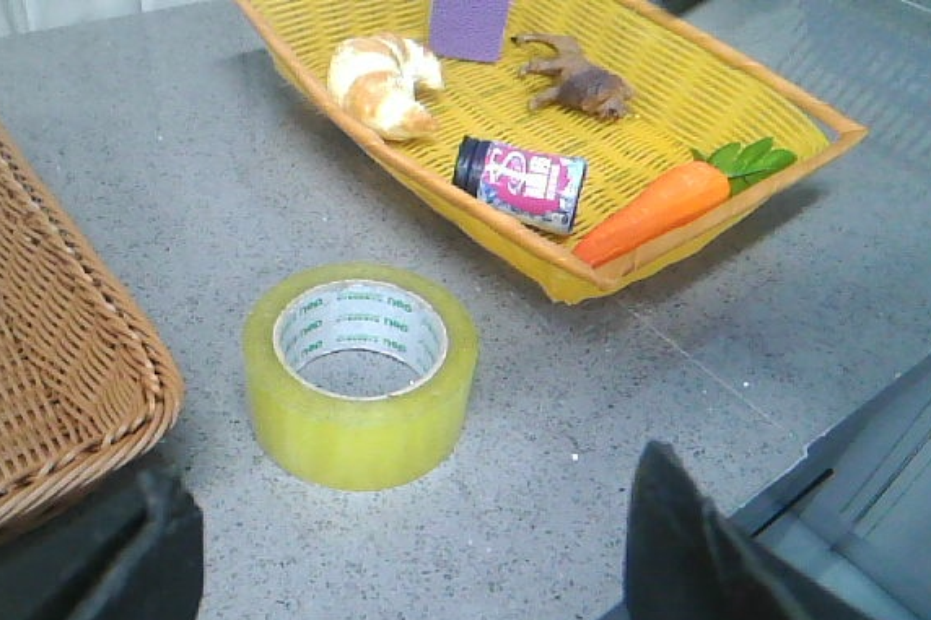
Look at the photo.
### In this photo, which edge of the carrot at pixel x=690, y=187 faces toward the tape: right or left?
Left

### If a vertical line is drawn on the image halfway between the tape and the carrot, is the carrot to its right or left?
Right

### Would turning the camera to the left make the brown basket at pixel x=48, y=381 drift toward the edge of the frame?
No

